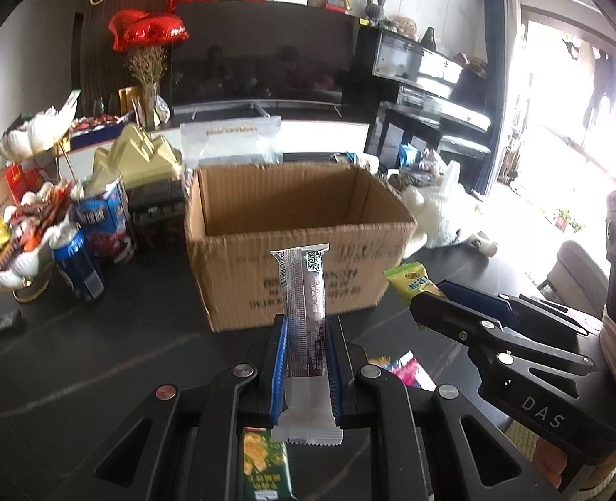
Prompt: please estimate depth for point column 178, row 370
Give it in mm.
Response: Its depth is about 247 mm.

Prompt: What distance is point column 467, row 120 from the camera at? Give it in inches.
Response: 61.5 in.

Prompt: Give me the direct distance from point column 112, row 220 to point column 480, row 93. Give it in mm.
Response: Close to 2745 mm.

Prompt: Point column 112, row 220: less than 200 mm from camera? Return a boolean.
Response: false

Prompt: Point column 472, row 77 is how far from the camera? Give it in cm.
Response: Maybe 153.9 cm.

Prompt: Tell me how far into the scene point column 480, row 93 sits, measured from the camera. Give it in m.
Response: Depth: 1.644 m.

